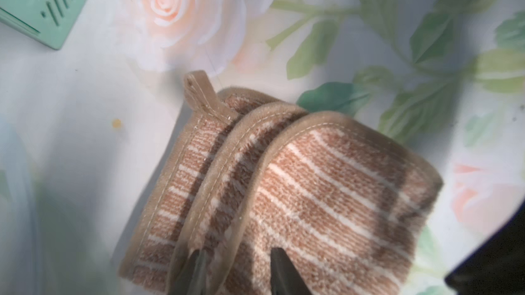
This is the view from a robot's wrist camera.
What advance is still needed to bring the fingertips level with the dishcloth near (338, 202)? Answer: Approximately 2.3 cm
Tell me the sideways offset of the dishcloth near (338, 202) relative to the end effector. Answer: 5.4 cm right
